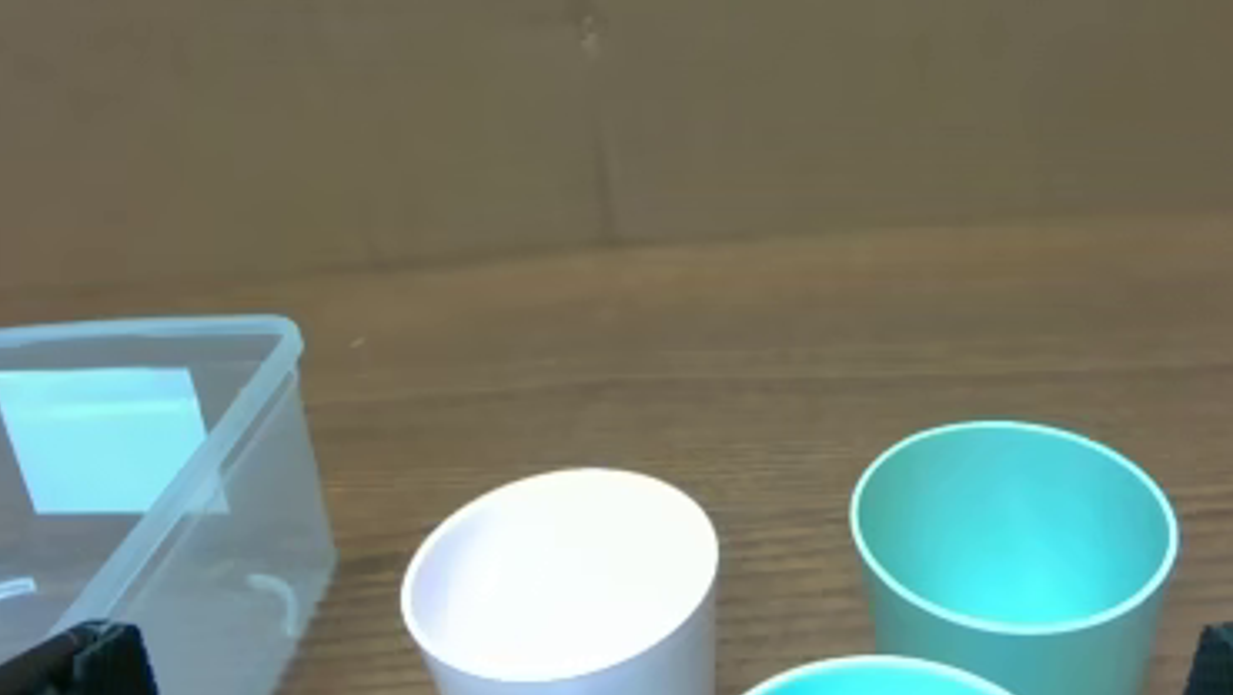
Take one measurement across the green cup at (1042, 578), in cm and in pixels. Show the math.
True span ≈ 7.8 cm
Endpoints: (869, 470), (1150, 646)
Span in the image = √((1150 − 869)² + (646 − 470)²) = 332 px
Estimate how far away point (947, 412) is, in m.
0.445
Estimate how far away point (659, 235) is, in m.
0.633
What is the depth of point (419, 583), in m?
0.267
